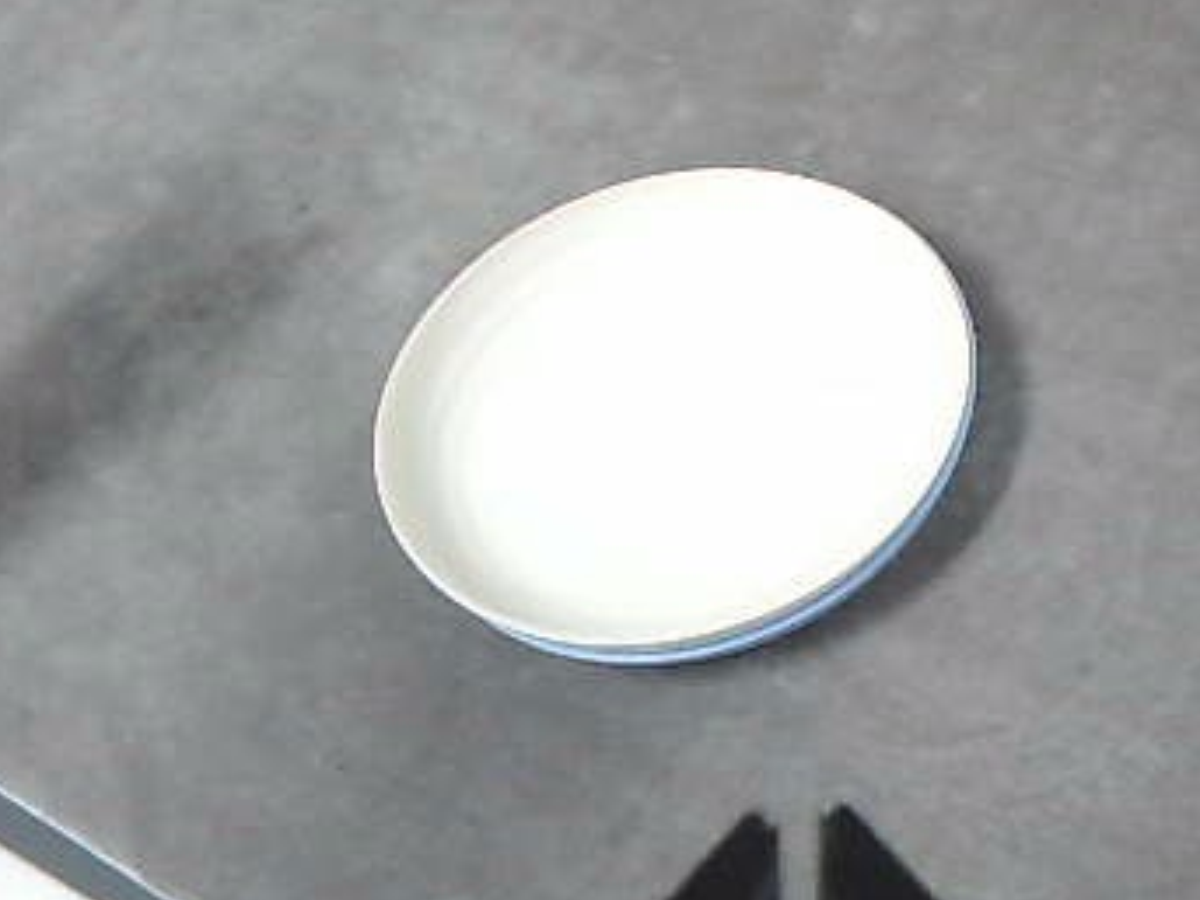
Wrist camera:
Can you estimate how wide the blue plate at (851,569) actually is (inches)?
8.3
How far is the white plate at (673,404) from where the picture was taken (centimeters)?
54.8
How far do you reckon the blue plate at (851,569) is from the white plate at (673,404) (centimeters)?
10.8
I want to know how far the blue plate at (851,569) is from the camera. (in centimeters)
47.6
